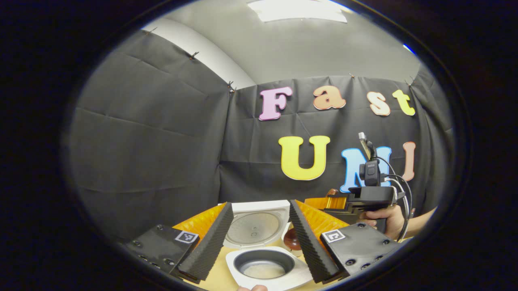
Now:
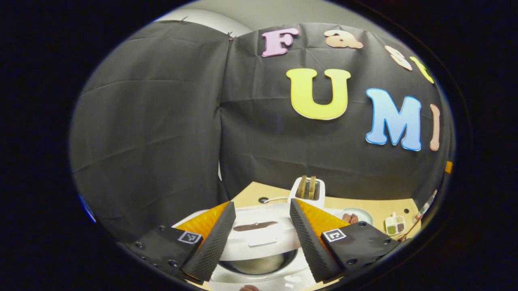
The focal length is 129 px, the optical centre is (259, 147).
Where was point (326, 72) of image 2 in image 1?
[310, 139]
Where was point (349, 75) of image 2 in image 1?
[328, 140]
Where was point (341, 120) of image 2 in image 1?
[320, 178]
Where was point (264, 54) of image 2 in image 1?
[260, 117]
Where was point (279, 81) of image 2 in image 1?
[272, 147]
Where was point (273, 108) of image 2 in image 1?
[266, 170]
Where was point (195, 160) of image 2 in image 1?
[196, 208]
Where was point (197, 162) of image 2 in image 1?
[198, 209]
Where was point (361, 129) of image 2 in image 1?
[336, 184]
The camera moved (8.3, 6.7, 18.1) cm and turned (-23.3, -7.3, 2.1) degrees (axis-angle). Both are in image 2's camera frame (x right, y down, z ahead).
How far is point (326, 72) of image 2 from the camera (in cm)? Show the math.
Same point in image 1: (310, 139)
Lens distortion: too large to triangulate
Depth by eye ~ 51.8 cm
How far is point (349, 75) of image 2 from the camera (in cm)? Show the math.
Same point in image 1: (328, 140)
Lens distortion: too large to triangulate
Depth by eye ~ 45.2 cm
